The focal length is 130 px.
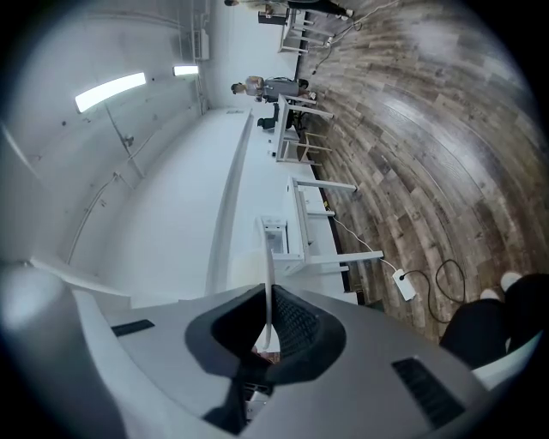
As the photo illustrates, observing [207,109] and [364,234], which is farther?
[207,109]

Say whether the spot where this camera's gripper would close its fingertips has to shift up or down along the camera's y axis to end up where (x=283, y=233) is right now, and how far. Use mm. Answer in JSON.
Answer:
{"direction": "down", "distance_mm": 73}

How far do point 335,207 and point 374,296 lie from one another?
3.666 ft

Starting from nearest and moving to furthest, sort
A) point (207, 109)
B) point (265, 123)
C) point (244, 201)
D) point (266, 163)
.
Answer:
point (244, 201), point (266, 163), point (265, 123), point (207, 109)

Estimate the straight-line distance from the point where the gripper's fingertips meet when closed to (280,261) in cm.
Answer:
56.7

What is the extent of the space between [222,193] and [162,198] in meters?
0.843

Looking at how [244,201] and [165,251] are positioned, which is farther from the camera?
[244,201]

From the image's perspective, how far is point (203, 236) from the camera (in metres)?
1.198

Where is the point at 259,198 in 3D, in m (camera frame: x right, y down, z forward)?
(-0.201, -0.276, 1.700)

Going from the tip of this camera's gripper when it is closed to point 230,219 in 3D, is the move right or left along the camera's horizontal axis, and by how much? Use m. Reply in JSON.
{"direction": "left", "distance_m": 0.519}

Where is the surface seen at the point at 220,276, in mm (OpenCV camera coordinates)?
(-539, 567, 1165)

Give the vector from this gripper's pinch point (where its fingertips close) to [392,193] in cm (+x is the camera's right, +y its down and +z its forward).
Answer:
(92.5, -25.5, 68.8)

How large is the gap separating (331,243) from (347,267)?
0.335 metres

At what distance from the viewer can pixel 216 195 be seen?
1.467 metres

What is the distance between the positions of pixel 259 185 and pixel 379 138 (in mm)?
1518

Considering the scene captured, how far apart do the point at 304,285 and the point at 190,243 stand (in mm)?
1183

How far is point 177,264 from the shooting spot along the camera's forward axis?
102.0cm

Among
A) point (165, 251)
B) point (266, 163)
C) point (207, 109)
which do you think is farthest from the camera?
point (207, 109)

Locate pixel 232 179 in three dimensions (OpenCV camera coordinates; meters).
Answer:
(-0.632, -0.590, 1.831)

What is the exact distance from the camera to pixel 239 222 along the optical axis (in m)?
1.490

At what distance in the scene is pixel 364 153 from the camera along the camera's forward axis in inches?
41.87

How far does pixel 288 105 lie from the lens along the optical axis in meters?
1.406

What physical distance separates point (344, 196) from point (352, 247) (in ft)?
1.961

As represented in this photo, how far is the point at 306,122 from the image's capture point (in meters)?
2.493

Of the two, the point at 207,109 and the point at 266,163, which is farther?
the point at 207,109

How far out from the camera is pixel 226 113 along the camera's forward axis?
3073 mm

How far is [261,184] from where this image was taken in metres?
1.833
